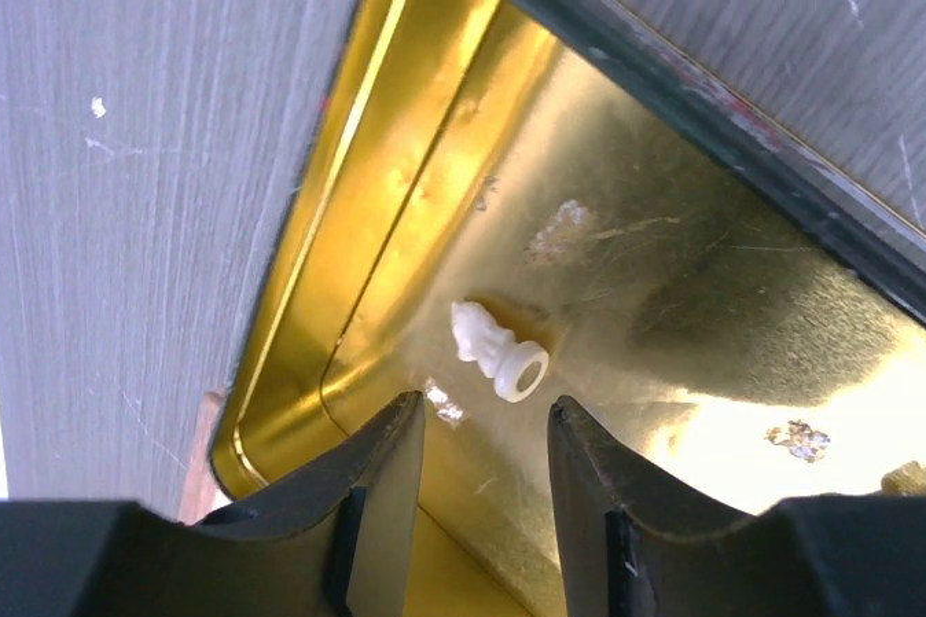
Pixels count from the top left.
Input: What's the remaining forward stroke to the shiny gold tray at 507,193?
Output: About 0.048 m.
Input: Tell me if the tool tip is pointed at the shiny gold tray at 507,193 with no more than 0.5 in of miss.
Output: No.
